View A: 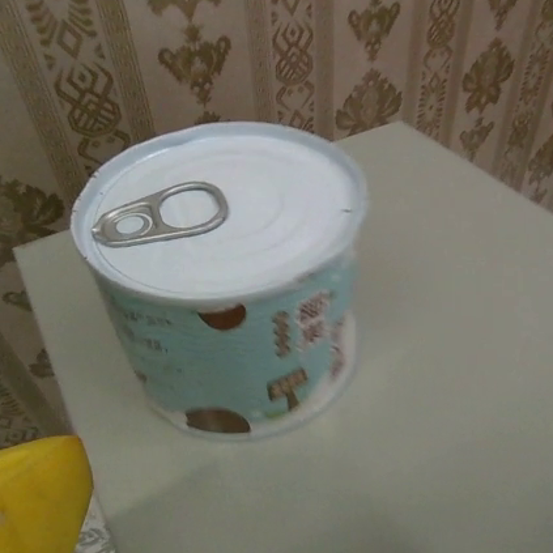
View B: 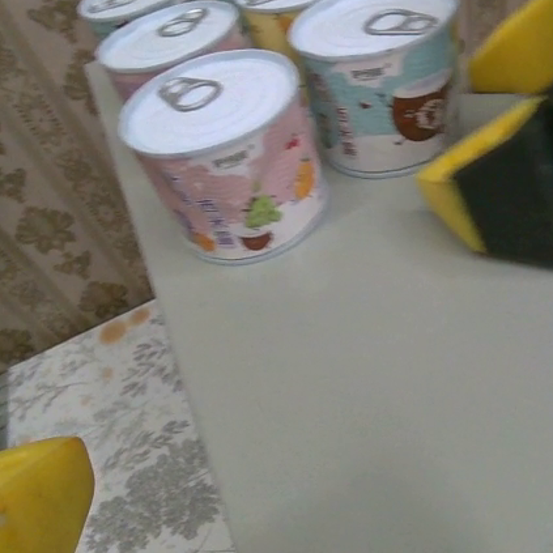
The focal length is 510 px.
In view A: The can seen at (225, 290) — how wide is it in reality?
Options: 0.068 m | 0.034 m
0.068 m
